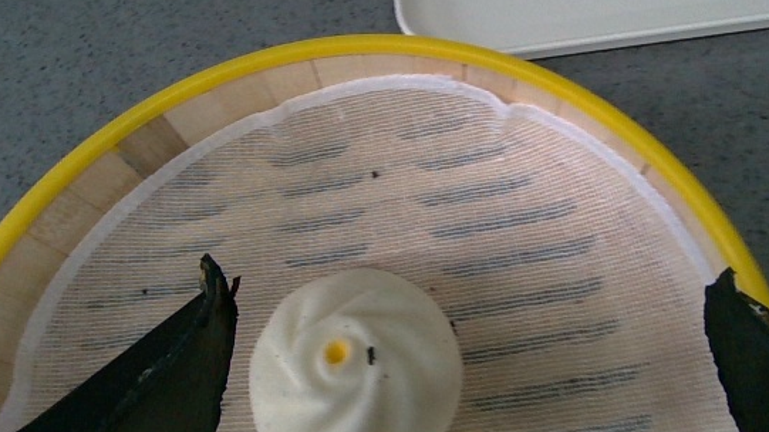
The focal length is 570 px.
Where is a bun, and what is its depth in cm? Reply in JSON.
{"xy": [356, 381], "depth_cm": 13.3}
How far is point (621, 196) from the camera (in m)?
0.17
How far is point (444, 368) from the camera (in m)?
0.14
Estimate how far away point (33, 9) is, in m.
0.31
